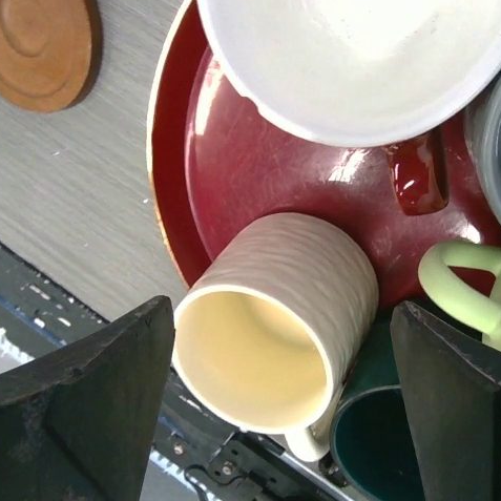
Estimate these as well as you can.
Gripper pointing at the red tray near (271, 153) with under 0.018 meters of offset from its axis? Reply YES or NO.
NO
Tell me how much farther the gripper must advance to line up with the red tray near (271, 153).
13.4 centimeters
